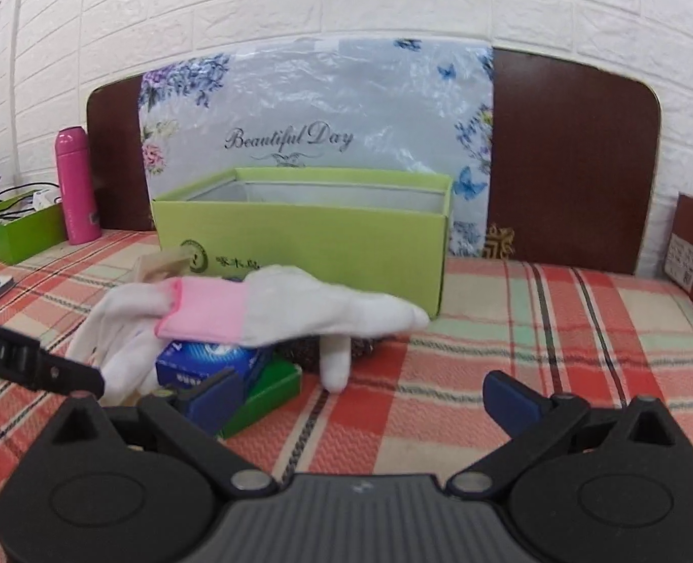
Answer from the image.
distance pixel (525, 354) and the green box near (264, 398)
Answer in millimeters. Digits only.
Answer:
191
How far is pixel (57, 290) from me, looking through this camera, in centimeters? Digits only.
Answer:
35.5
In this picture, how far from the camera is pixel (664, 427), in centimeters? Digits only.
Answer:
5.9
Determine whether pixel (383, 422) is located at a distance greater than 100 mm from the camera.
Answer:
Yes.
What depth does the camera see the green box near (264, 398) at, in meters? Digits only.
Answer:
0.209
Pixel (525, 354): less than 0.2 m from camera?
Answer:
No.
